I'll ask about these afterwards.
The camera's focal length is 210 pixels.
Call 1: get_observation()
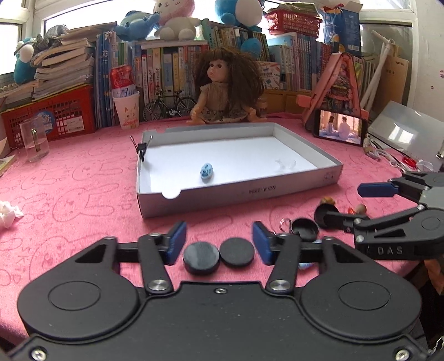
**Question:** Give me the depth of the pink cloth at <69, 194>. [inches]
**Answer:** Roughly 10.1 in from the viewpoint.

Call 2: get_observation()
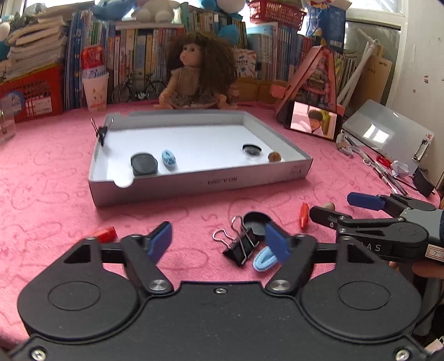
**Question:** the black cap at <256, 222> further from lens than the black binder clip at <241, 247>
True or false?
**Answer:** True.

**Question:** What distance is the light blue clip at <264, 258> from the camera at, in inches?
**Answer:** Close to 6.7 in.

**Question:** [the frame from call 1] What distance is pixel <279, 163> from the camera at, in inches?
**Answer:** Around 14.1 in.

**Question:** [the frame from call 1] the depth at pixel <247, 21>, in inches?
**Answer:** About 23.0 in from the camera.

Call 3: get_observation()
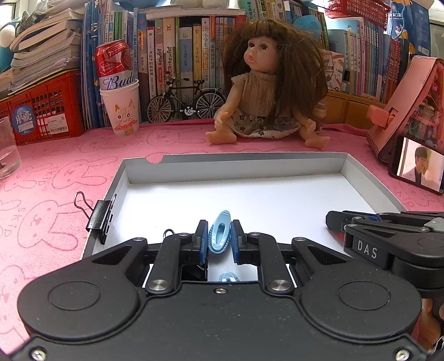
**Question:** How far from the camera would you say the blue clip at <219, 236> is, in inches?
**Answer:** It's about 6.2 in away.

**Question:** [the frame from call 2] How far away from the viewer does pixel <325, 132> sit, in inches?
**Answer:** About 19.8 in.

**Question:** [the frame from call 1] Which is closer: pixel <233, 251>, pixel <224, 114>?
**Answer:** I'd say pixel <233, 251>.

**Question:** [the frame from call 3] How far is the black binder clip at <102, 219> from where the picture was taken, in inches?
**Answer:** Around 5.5 in.

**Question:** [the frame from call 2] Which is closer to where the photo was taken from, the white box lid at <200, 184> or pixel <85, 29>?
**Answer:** Looks like the white box lid at <200, 184>.

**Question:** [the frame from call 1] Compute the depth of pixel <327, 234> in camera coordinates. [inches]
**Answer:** I'd say 8.3 in.

